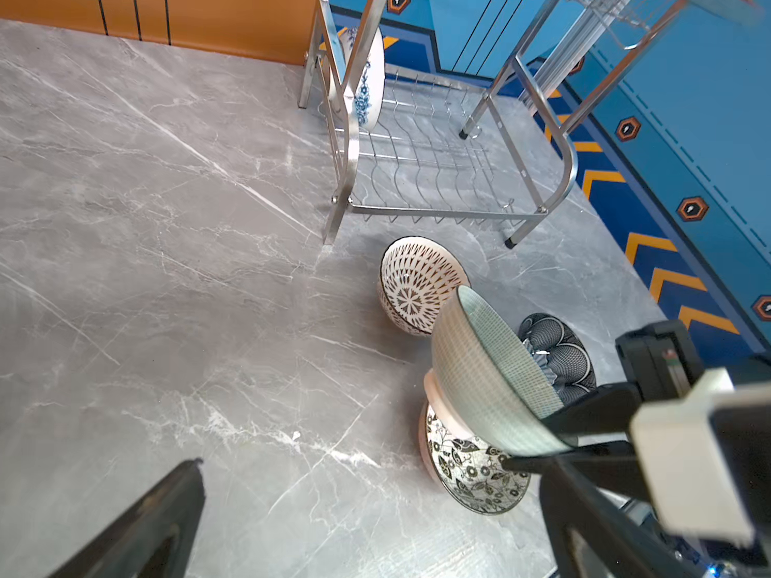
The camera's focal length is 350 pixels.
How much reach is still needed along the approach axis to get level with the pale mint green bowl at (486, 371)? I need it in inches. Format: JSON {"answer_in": 3.5}
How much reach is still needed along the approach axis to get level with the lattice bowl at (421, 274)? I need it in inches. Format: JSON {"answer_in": 12.7}
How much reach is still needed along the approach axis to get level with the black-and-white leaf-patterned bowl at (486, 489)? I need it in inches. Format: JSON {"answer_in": 5.7}
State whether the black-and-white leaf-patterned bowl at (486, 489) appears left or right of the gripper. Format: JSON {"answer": "right"}
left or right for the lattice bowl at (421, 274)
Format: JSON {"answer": "right"}
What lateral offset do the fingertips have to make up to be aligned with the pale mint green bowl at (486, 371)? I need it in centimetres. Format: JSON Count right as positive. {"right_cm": 6.3}
